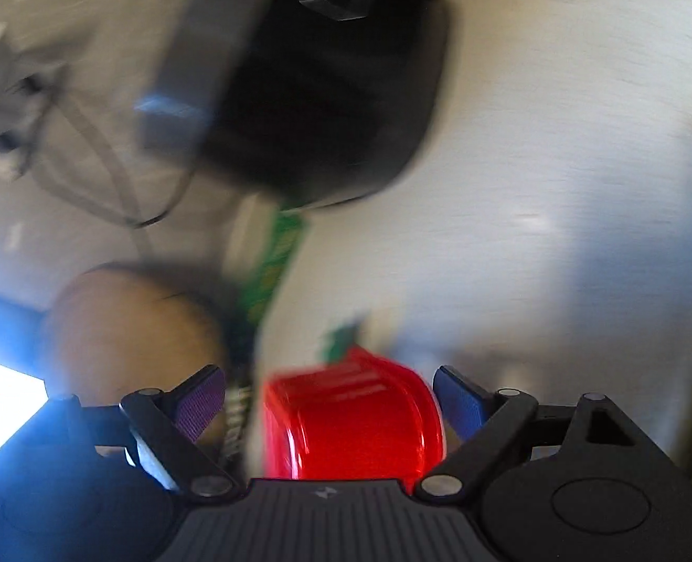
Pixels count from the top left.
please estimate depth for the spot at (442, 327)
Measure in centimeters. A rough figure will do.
24
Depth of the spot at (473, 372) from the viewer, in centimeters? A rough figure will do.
21
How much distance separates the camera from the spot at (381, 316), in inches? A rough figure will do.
12
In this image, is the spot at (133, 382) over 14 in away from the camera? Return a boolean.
true
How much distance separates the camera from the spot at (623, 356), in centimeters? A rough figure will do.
13
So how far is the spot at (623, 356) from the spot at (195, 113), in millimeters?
349
